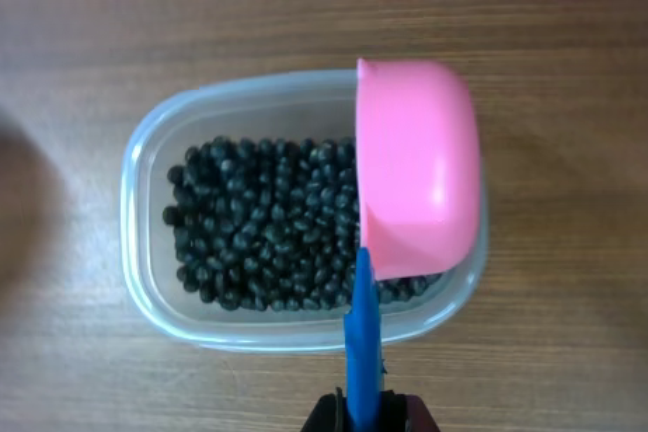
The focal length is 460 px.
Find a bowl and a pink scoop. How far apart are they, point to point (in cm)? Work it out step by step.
Bowl: pixel (296, 105), depth ≈ 21.1 cm
Pink scoop: pixel (417, 132), depth ≈ 12.8 cm
Offset across the image ≈ 5.9 cm
Depth offset = 21.1 − 12.8 = 8.3 cm
Straight-line distance = √(offset across the image² + depth offset²) = √(5.9² + 8.3²) = 10.2 cm
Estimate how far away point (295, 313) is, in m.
0.236
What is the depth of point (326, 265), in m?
0.241
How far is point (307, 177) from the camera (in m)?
0.242
